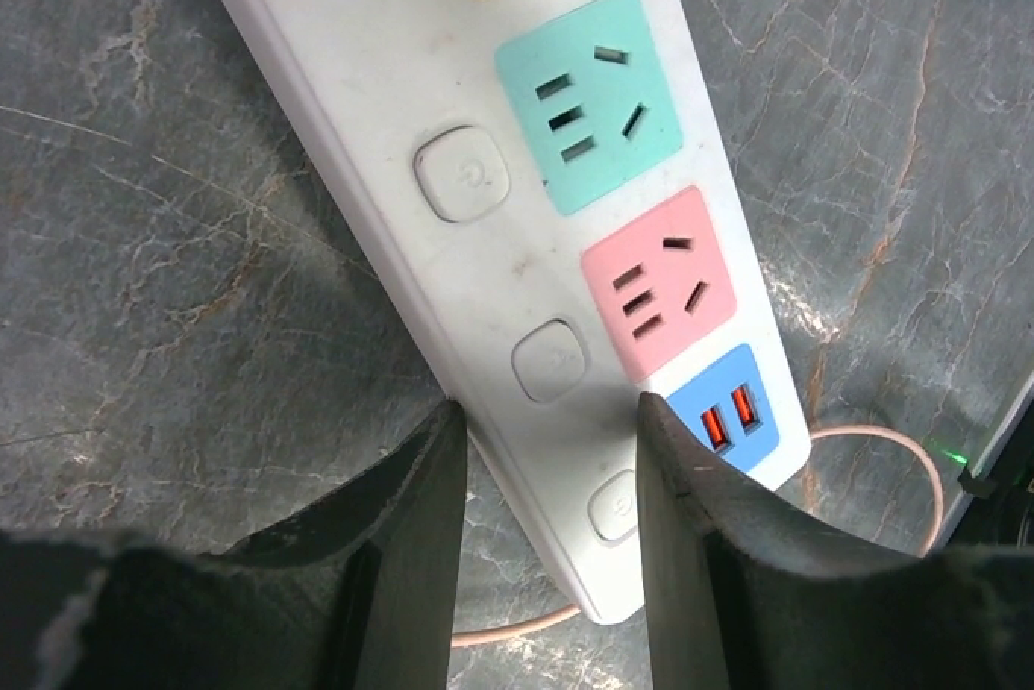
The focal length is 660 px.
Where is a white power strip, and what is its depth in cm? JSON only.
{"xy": [499, 112], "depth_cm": 11.8}
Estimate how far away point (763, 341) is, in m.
0.160
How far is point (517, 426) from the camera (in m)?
0.135
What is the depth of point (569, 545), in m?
0.148
